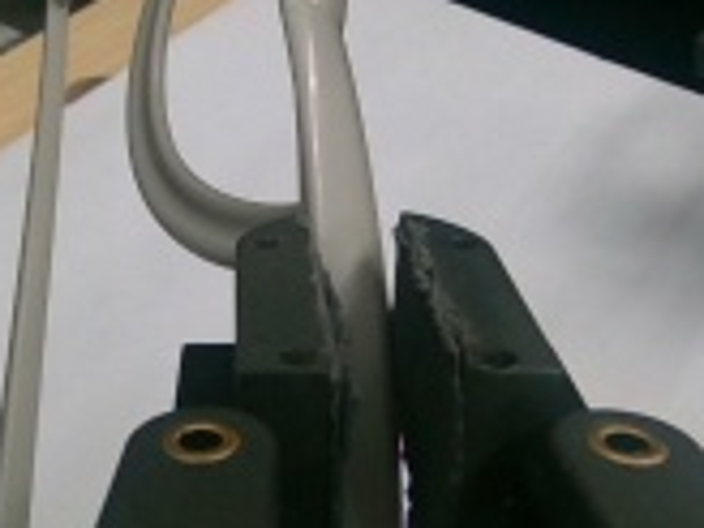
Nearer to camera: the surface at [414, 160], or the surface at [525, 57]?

The surface at [414, 160]

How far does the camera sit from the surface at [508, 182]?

~21.1 inches

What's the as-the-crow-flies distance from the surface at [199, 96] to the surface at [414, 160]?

~5.2 inches

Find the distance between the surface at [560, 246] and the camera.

~19.9 inches

